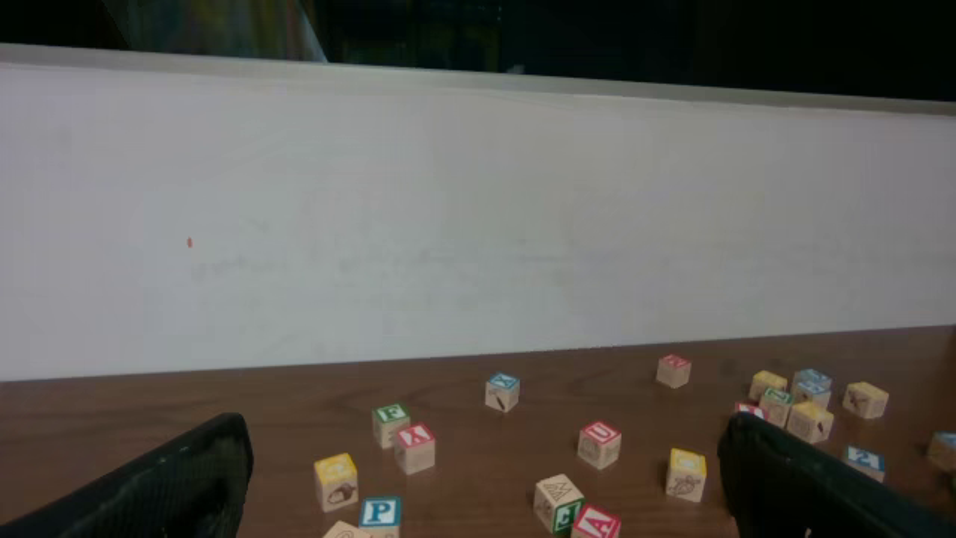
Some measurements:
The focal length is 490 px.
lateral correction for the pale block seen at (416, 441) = Left
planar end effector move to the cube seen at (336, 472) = 0.123 meters to the left, then 0.264 meters down
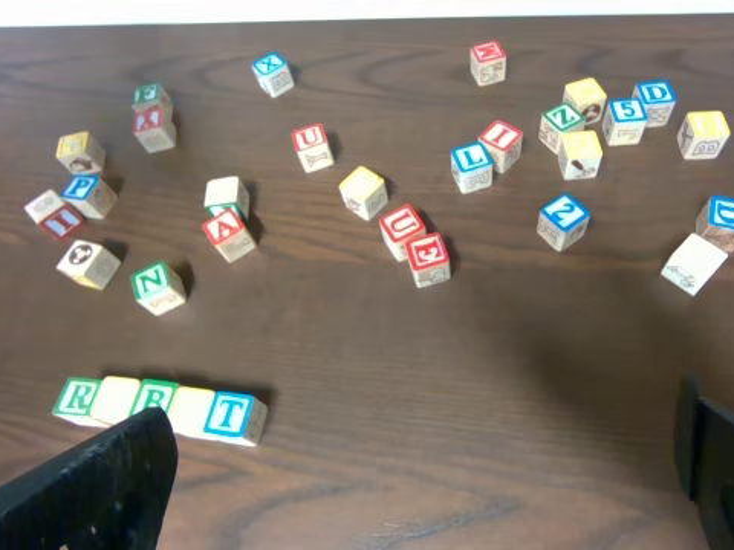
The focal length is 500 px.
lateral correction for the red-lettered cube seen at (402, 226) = Left
